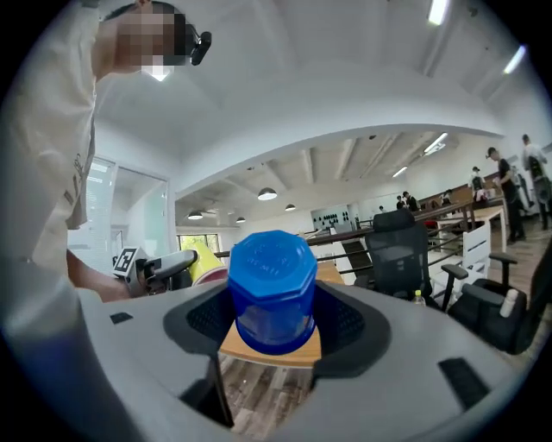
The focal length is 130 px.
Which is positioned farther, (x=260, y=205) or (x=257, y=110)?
(x=260, y=205)

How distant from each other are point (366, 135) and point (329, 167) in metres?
4.26

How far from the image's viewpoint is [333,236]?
4.251ft

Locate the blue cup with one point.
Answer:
(272, 290)

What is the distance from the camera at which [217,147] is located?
1.88 m

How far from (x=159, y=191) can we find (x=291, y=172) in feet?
15.69

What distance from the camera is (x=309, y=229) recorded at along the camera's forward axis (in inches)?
268.02

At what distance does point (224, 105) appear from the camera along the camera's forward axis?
1.86 m

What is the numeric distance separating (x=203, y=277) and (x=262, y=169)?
499.2 cm

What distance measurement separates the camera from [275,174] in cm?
521.7

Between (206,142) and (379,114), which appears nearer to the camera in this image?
(379,114)

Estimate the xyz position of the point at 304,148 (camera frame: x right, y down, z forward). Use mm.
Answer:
(369, -929, 1600)

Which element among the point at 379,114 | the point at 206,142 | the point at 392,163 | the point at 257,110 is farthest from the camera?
the point at 392,163

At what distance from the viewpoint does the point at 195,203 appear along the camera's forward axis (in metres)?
5.08

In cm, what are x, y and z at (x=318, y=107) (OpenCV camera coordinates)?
(56.7, -152.1, 141.7)

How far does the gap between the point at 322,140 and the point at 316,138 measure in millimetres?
88

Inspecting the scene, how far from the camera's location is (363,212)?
19.754ft

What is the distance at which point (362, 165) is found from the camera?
4.82 meters
